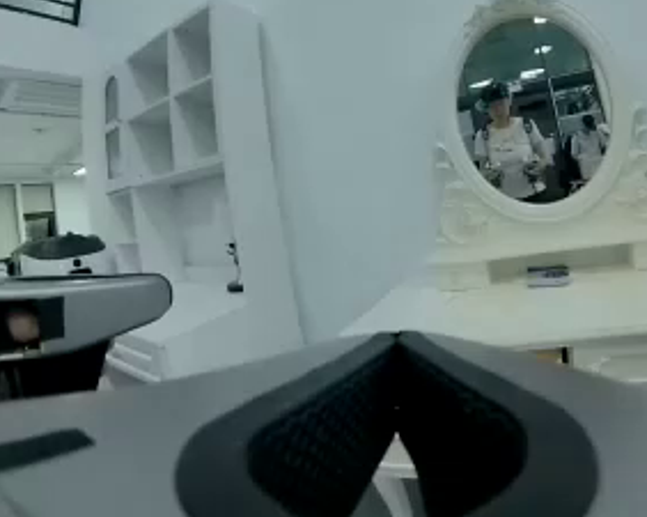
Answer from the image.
The table seen at (620, 313) — depth?
It's about 0.5 metres away.
The spot at pixel (113, 120) — depth?
It's about 1.6 metres away.
The spot at pixel (111, 145) — depth?
It's about 1.7 metres away.
